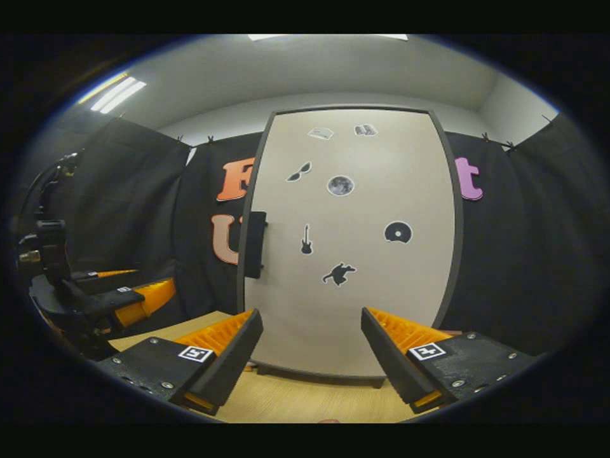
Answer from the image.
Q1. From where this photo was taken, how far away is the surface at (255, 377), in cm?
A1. 41.6 cm.

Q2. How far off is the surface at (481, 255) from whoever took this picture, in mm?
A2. 666 mm.

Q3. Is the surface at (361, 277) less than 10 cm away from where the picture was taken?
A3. No.

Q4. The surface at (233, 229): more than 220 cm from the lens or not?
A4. No.

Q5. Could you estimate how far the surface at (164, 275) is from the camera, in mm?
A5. 957 mm.

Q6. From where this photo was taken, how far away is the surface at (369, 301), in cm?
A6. 28.8 cm.

